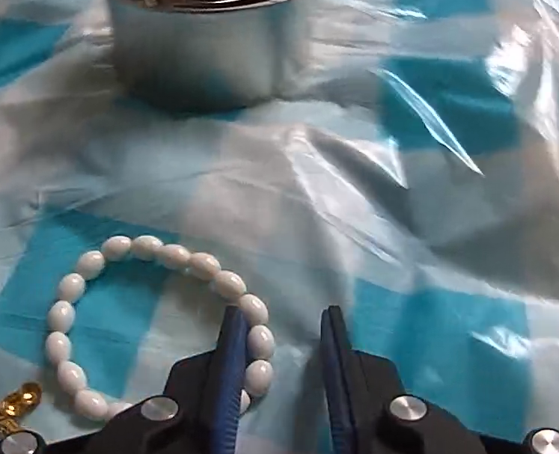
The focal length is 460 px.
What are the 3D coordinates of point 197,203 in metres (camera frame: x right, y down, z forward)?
(-0.026, -0.007, 0.143)

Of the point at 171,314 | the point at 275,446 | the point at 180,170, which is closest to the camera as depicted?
the point at 275,446

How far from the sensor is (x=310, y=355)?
12.0 centimetres

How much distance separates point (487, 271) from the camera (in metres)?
0.13

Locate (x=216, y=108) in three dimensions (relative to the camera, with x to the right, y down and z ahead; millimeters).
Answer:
(-25, -48, 180)

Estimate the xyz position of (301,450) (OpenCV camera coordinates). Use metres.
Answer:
(0.005, 0.054, 0.102)

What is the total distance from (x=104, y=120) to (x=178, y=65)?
36 mm

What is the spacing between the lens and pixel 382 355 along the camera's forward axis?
0.390 ft

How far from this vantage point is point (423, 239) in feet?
0.47

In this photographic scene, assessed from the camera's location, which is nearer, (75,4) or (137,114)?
(137,114)

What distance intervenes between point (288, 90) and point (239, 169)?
0.178 ft

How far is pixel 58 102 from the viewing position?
0.576 feet

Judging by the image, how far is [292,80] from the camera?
19.1 centimetres

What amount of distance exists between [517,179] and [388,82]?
7.0 cm

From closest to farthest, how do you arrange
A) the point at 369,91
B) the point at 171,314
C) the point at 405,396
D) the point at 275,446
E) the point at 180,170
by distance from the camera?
1. the point at 405,396
2. the point at 275,446
3. the point at 171,314
4. the point at 180,170
5. the point at 369,91

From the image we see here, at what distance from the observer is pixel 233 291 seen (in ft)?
0.42

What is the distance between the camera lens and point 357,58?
0.20 metres

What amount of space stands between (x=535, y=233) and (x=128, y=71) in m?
0.17

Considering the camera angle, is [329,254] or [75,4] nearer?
[329,254]

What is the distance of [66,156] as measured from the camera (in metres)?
0.16

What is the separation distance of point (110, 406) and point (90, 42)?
177 millimetres

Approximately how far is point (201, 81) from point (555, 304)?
0.496ft

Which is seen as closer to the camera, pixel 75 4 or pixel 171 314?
pixel 171 314
